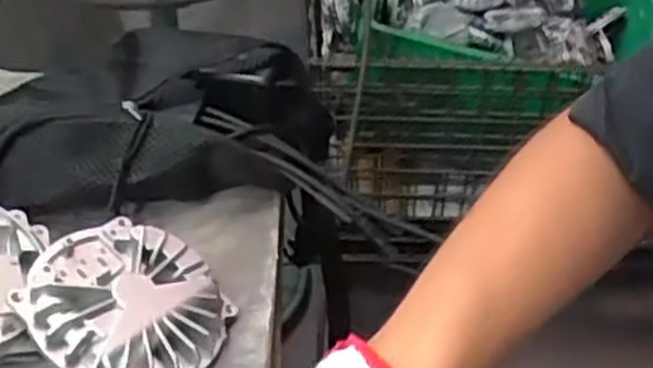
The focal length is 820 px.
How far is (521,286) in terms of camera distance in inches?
14.78

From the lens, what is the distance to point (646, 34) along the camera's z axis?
1.704 meters

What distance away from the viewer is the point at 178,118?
57.4cm

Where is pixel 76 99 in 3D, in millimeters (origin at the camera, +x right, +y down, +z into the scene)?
(-181, -61, 604)

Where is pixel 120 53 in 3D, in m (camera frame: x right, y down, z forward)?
(-0.152, -0.096, 0.616)

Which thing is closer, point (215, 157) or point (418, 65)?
point (215, 157)

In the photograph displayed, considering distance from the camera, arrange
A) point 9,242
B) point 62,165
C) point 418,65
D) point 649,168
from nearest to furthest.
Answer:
point 649,168 → point 9,242 → point 62,165 → point 418,65

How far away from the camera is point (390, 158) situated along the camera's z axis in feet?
4.728

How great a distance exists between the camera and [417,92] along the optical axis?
1.347 metres

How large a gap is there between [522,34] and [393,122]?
1.083 feet

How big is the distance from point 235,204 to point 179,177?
4.4cm

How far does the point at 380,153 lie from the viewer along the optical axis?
143.1cm

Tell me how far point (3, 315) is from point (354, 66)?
940mm

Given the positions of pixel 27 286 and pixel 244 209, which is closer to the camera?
pixel 27 286

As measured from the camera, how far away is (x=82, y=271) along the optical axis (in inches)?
18.65

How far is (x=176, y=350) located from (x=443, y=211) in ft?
3.730

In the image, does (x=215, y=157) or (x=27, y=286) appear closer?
(x=27, y=286)

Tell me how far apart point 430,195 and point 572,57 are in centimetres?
37.6

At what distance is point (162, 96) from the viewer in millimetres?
582

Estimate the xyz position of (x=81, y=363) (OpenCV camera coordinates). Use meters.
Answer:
(-0.127, 0.093, 0.427)

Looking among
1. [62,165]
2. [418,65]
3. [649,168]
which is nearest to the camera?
[649,168]

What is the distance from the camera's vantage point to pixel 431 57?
136.5cm

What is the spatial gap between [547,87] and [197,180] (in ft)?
3.261
